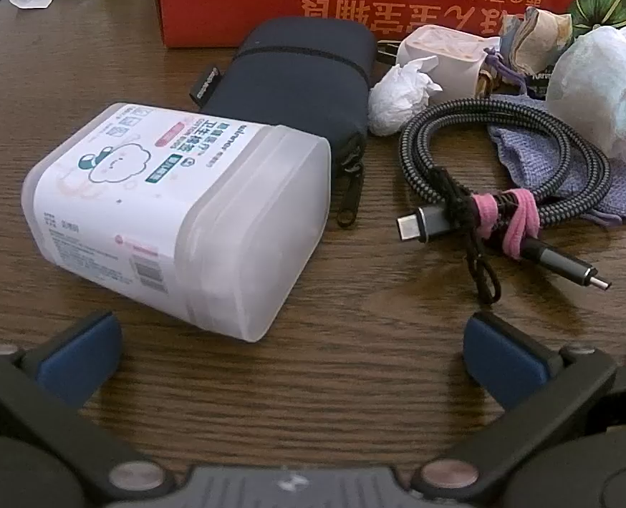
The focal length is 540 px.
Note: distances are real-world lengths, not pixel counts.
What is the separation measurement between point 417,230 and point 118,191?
0.312 ft

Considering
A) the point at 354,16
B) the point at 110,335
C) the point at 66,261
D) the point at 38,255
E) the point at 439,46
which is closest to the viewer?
the point at 110,335

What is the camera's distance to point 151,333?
164 millimetres

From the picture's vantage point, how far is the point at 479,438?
0.071 m

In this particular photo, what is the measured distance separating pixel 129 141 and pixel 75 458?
11.9 cm

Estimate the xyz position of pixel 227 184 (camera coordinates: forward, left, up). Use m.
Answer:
(0.144, 0.023, 0.019)

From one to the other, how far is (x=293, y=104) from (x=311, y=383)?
111 millimetres

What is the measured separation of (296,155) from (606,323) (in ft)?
0.403

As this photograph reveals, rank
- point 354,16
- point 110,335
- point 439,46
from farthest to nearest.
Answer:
point 354,16 → point 439,46 → point 110,335

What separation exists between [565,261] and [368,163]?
0.319ft

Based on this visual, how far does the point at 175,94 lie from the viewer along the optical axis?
27.0 cm

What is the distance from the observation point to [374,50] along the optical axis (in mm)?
266

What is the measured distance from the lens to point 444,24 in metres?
0.307

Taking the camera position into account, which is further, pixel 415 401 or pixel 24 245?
pixel 24 245

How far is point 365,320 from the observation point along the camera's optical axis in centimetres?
17.1

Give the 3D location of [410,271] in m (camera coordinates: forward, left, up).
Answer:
(0.186, -0.034, -0.006)

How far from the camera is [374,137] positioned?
0.243 metres

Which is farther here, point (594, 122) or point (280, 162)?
point (594, 122)

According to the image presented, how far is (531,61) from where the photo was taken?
253 millimetres

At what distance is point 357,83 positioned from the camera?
23.0 cm

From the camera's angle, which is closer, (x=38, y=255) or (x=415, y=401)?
(x=415, y=401)

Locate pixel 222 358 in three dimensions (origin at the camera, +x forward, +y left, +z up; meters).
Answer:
(0.159, 0.027, -0.032)

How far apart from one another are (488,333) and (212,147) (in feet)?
0.311
